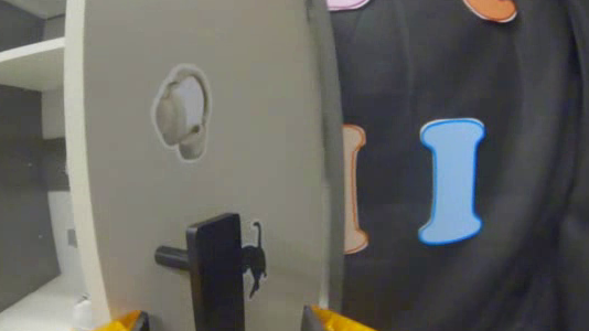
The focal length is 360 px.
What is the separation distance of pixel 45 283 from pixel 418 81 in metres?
0.880

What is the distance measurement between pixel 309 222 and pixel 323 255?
58mm

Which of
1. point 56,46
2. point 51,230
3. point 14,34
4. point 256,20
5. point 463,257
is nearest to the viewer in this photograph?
point 256,20

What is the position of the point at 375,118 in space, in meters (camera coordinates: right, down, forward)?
(0.164, -0.104, 0.690)

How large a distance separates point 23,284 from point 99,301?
1.813ft

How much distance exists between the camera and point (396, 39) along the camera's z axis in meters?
0.683

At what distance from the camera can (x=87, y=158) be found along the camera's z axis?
11.1 centimetres

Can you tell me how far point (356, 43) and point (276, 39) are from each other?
48.9 cm

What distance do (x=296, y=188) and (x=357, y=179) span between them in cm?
44.2

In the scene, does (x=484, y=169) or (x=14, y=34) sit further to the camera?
(x=484, y=169)

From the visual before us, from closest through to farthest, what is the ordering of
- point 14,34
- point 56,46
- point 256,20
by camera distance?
point 256,20 < point 56,46 < point 14,34

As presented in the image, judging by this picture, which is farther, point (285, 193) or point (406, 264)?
point (406, 264)

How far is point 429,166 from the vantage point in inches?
26.93

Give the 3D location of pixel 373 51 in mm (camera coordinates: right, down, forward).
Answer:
(172, -263, 687)

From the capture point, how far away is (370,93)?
2.259 feet

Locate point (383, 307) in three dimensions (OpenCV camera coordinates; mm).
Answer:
(210, 347, 710)

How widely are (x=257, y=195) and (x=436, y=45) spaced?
640 millimetres

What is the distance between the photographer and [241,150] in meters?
0.206

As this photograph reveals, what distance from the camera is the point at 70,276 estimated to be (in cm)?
58.0

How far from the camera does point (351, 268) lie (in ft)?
2.324

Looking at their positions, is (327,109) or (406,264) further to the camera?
(406,264)

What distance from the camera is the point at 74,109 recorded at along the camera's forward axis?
0.357ft

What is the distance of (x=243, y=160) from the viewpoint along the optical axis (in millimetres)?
208
